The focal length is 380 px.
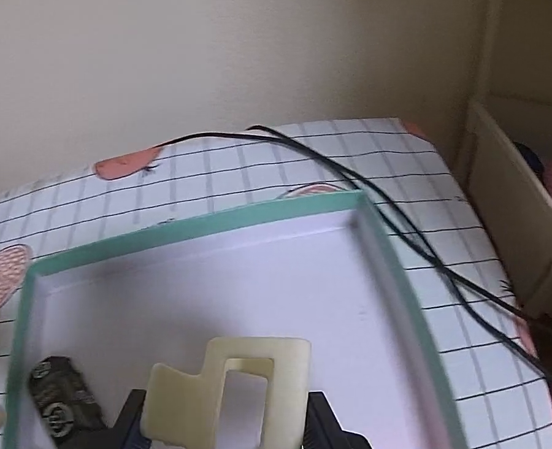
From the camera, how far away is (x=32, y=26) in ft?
0.92

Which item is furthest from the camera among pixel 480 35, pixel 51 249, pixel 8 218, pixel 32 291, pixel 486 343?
pixel 480 35

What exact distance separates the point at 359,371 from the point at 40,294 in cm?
19.2

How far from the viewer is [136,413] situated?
0.09 meters

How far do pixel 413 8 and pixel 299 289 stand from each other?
330 mm

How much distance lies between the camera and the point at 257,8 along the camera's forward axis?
1.067 ft

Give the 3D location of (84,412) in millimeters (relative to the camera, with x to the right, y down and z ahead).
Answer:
(-91, 88, 149)

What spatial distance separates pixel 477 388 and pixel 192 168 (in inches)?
8.90

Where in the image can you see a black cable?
[427, 252]

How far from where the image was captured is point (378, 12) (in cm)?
33.9

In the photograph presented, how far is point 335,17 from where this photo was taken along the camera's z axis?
1.117ft

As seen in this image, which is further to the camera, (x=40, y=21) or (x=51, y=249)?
(x=40, y=21)

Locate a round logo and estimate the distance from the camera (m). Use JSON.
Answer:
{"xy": [59, 414], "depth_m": 0.145}

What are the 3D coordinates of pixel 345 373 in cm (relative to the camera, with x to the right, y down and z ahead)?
(3.3, 6.7, 16.3)

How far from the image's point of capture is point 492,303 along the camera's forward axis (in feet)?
0.64

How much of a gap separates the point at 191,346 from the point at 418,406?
0.372ft

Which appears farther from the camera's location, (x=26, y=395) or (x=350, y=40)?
(x=350, y=40)

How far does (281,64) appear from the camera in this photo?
0.37 m

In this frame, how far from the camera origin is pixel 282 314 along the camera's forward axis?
0.18 metres
